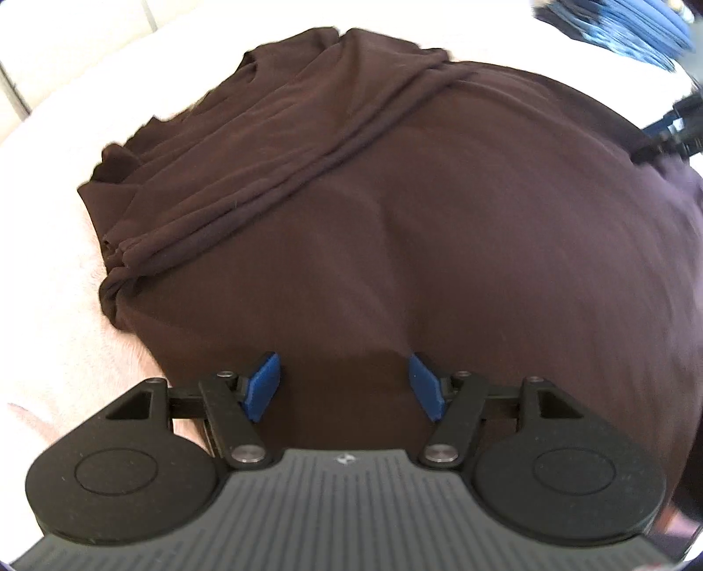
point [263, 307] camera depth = 18 cm
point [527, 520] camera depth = 4 cm
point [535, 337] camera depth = 15 cm
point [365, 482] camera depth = 5 cm
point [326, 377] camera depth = 15 cm
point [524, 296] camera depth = 16 cm
